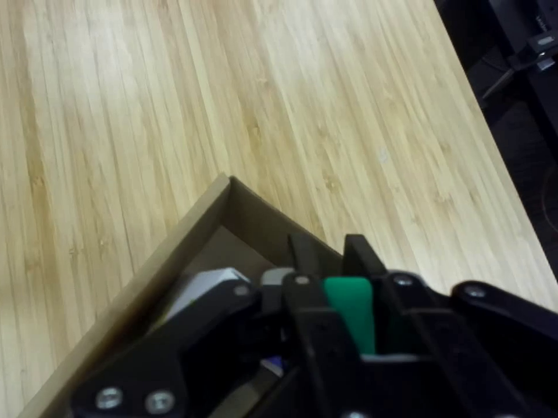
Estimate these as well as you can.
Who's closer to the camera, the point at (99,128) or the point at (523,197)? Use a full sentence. Comparing the point at (99,128) with the point at (523,197), the nearer to the camera is the point at (99,128).
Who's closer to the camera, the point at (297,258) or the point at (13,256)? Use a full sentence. Comparing the point at (297,258) with the point at (13,256), the nearer to the camera is the point at (297,258).
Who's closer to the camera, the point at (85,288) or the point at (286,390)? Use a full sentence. Comparing the point at (85,288) with the point at (286,390), the nearer to the camera is the point at (286,390).
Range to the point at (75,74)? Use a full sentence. From the viewpoint of this photo, the point at (75,74) is 26.3 cm away.
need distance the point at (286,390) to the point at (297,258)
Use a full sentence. The point at (297,258) lies at a distance from the point at (286,390) of about 6.2 cm.
